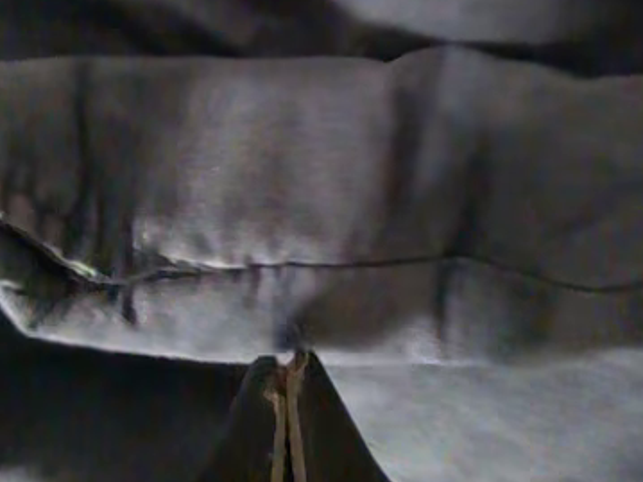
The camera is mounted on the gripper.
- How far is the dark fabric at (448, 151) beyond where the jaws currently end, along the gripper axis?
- 31 millimetres
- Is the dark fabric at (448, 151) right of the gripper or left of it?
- right
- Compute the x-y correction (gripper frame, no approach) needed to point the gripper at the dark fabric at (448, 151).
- right 31 millimetres; up 32 millimetres
